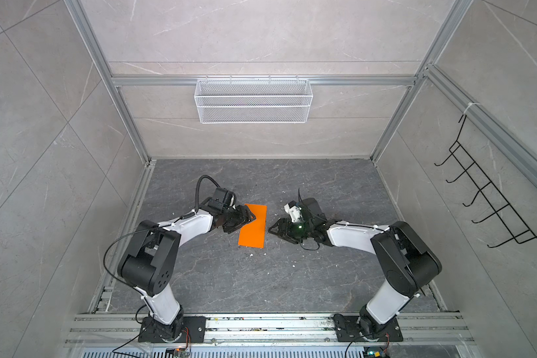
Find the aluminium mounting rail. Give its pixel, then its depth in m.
(98, 328), 0.763 m
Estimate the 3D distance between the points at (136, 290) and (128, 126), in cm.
80.3
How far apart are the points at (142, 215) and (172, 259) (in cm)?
60.1
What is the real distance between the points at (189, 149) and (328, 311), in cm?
93.5
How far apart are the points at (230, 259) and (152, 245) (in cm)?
42.6
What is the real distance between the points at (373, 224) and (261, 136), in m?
0.629
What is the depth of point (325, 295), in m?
0.818
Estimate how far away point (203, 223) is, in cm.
64.8
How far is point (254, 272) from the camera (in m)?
0.866
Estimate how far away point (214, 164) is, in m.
1.217
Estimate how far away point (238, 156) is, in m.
1.275
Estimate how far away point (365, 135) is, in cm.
117.4
